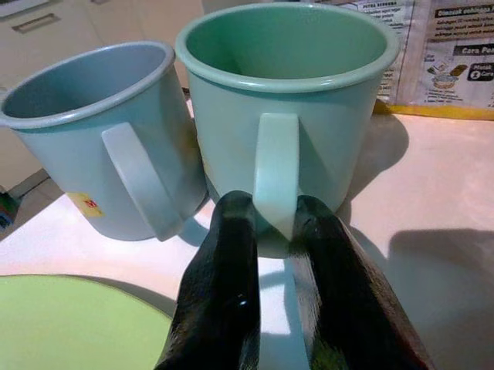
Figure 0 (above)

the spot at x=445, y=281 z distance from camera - 12 cm
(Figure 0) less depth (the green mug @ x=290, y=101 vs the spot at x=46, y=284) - the green mug @ x=290, y=101
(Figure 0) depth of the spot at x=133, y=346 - 11 cm
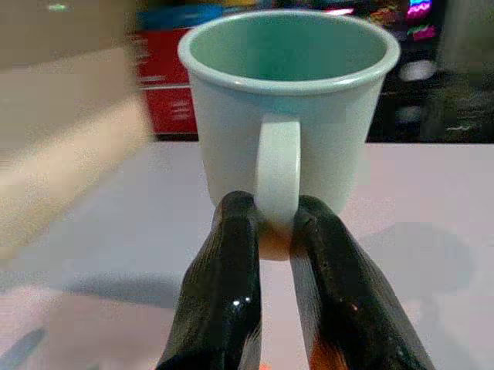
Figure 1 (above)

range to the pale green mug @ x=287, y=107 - 9 cm
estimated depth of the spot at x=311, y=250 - 7 cm
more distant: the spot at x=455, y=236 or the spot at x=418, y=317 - the spot at x=455, y=236
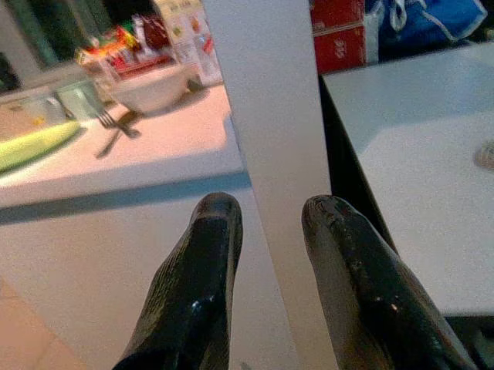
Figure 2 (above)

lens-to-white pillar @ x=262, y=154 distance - 35 cm
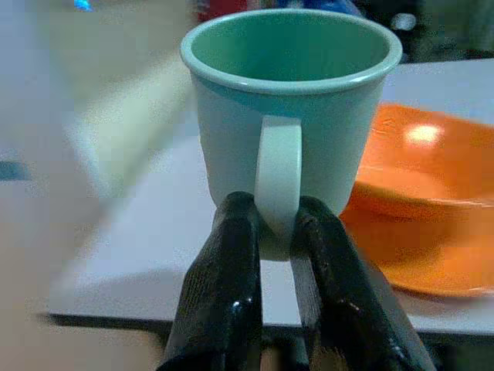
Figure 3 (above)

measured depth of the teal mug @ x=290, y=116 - 9 cm
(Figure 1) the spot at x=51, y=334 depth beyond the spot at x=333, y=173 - 15 cm
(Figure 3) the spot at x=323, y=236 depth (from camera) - 7 cm
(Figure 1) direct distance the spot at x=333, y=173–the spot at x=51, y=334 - 28 cm
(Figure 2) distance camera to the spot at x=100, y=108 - 73 cm
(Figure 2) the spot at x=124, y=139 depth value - 49 cm
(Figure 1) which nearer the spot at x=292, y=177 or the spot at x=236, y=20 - the spot at x=292, y=177
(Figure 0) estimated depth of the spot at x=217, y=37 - 16 cm
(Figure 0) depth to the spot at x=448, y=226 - 14 cm
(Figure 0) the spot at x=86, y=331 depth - 12 cm
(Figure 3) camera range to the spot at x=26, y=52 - 29 cm
